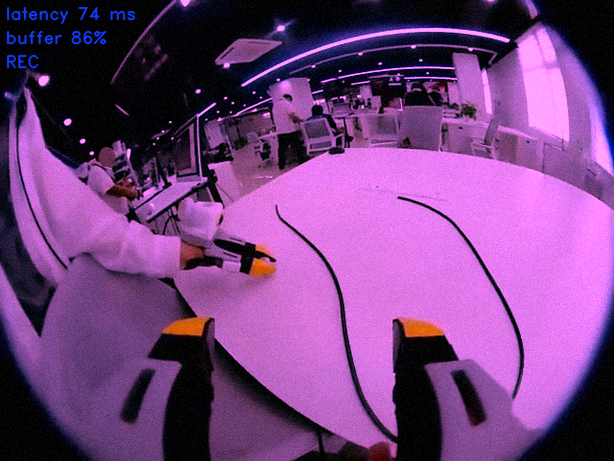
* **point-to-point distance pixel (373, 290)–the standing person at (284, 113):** 371.5cm
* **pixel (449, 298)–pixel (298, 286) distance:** 25.2cm
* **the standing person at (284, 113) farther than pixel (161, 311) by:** 293.2cm
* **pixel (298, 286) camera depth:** 34.3cm
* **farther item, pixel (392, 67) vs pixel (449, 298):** pixel (392, 67)
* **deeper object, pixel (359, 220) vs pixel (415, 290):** pixel (359, 220)
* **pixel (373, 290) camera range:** 29.7cm
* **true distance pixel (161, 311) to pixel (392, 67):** 690.7cm
